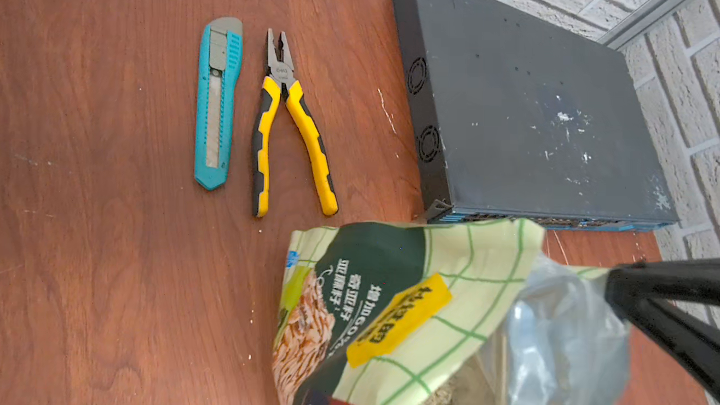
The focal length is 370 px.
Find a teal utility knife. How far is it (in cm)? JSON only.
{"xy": [223, 33], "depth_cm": 33.1}
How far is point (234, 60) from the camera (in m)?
0.330
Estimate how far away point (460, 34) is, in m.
0.440
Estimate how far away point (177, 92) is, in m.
0.314
